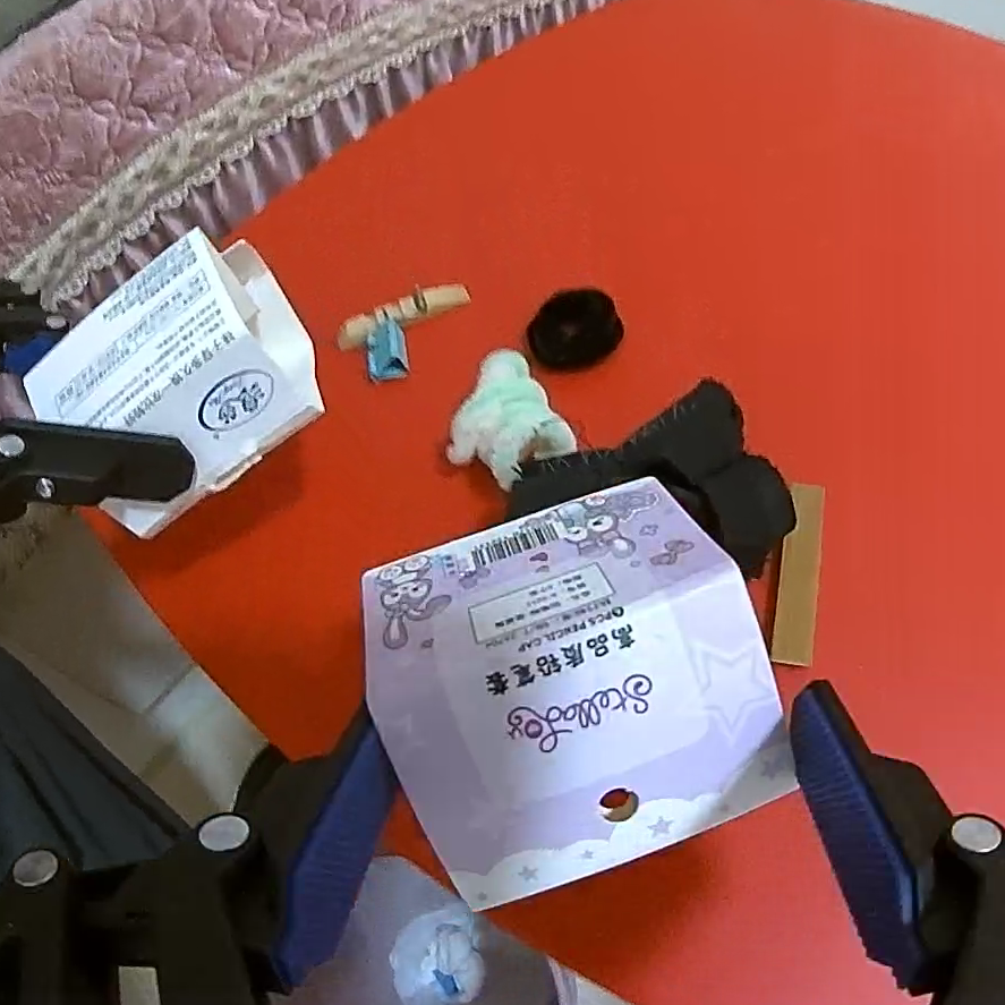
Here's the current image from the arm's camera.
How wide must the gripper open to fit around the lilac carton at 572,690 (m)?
I'd put it at 0.063 metres.
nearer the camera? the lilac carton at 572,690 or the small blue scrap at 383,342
Should be the lilac carton.
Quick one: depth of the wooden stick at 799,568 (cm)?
Its depth is about 20.2 centimetres.
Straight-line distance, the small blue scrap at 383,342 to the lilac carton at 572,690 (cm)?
Roughly 20.7 centimetres.
